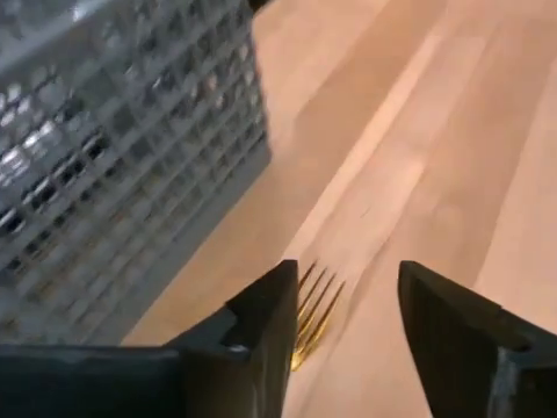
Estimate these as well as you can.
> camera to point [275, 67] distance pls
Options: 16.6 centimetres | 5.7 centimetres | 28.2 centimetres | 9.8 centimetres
28.2 centimetres
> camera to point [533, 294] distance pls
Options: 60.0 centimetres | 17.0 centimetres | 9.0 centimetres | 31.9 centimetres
17.0 centimetres
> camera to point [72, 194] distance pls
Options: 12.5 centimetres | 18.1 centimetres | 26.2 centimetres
12.5 centimetres
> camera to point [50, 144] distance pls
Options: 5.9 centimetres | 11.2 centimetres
11.2 centimetres
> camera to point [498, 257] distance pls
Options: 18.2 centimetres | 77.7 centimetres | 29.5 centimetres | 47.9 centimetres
18.2 centimetres
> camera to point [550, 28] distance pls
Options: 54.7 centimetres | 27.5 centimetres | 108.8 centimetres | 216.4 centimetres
27.5 centimetres
